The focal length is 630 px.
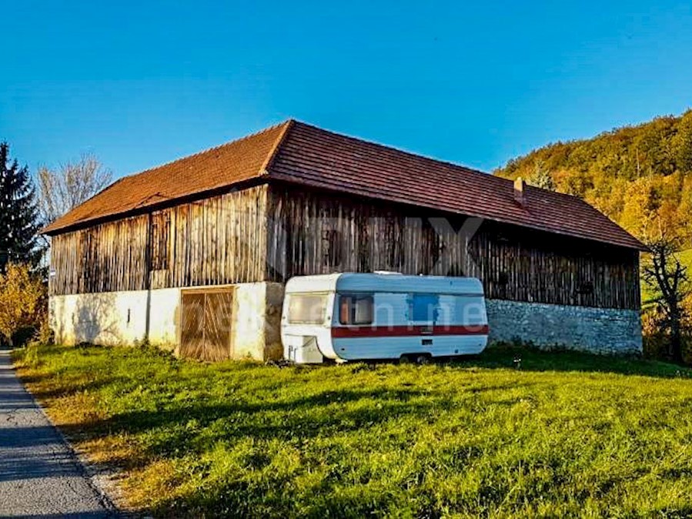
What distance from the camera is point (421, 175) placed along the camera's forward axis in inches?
914

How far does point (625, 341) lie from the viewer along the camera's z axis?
28970mm

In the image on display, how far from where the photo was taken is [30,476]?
22.4 ft

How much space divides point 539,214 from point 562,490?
2197 centimetres

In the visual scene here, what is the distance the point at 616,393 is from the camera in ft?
37.8

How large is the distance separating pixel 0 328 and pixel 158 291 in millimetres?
16529

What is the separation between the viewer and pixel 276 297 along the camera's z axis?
1745 centimetres

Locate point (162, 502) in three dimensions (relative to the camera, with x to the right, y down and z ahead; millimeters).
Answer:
(-1743, 2310, 5932)

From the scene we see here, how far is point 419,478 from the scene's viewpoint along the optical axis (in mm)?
6158

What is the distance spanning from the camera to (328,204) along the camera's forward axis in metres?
19.2

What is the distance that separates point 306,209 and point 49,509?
44.6 ft

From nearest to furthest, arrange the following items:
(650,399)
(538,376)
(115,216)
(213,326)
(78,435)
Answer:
(78,435) < (650,399) < (538,376) < (213,326) < (115,216)

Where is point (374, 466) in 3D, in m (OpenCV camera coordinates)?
(0.30, 2.15, 6.54)

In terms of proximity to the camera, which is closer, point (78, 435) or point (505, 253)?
point (78, 435)

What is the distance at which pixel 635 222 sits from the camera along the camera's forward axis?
4552cm

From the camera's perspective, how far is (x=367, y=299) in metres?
15.4

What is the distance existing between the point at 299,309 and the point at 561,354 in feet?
42.9

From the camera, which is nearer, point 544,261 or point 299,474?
point 299,474

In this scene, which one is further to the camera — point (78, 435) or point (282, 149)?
point (282, 149)

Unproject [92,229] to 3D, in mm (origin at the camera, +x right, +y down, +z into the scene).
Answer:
(-10616, -1275, 26073)

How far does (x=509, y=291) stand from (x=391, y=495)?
19.8 meters

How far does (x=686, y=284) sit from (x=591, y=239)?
45.5ft

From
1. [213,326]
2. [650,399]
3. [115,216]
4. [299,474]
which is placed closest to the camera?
[299,474]
